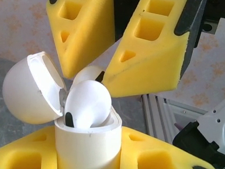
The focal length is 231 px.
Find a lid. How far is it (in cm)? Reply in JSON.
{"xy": [32, 89], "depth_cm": 6.2}
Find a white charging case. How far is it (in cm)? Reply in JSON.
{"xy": [87, 147], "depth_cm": 6.3}
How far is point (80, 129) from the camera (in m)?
0.065
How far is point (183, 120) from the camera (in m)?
0.681
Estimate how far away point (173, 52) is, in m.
0.092
